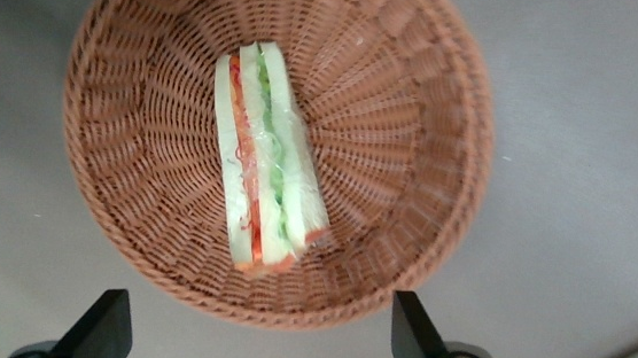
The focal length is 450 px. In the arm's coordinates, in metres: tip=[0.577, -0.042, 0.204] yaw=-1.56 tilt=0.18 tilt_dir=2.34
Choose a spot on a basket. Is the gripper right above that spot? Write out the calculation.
Basket: at (384, 64)
Spot straight below the gripper: (296, 199)
Error right in the picture: about 0.052 m
Error up in the picture: about 0.067 m
Picture right, in the arm's axes = (cos(yaw), sin(yaw)) = (cos(-1.56), sin(-1.56)) = (0.011, -1.000)
Picture up, in the arm's axes = (-sin(yaw), cos(yaw)) = (1.000, 0.011)
Move = error right * picture right + error up * picture up = 0.052 * (0.011, -1.000) + 0.067 * (1.000, 0.011) = (0.068, -0.051) m
Goal = tip + move = (0.577, -0.042) + (0.068, -0.051) = (0.645, -0.093) m
Length of the move = sqrt(0.068^2 + (-0.051)^2) = 0.085 m
Lined up (within 0.02 m)? 0.085 >= 0.02, so no
